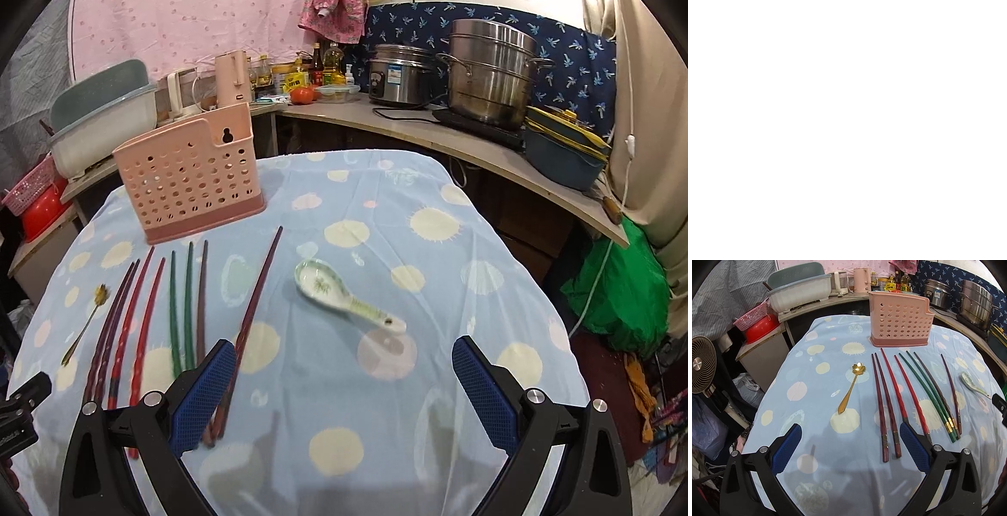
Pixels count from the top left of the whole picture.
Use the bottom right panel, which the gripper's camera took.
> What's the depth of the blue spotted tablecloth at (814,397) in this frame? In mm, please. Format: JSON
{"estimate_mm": 217}
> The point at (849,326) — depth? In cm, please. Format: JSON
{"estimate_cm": 39.3}
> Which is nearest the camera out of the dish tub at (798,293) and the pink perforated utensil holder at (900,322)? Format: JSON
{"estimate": "pink perforated utensil holder"}
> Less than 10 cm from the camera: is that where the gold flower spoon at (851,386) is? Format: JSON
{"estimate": false}
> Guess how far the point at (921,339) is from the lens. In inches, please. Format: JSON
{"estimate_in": 11.6}
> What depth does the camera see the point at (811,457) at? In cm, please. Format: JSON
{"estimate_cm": 14.7}
